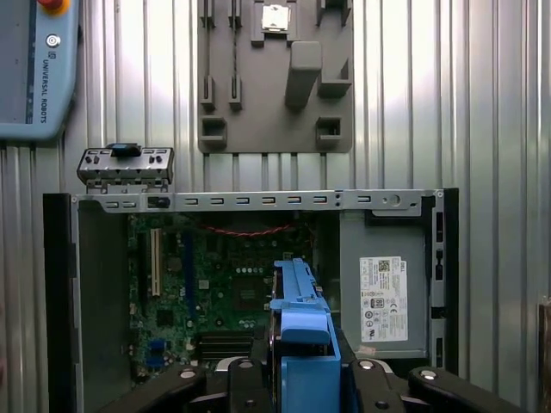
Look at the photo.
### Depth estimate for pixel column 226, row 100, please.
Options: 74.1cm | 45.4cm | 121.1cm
45.4cm

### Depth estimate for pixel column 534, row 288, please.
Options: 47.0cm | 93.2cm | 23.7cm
47.0cm

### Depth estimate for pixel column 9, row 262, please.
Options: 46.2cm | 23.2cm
46.2cm

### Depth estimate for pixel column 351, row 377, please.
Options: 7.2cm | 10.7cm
10.7cm

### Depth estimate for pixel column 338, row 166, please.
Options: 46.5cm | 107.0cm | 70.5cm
46.5cm

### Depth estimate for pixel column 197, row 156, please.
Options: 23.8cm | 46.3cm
46.3cm

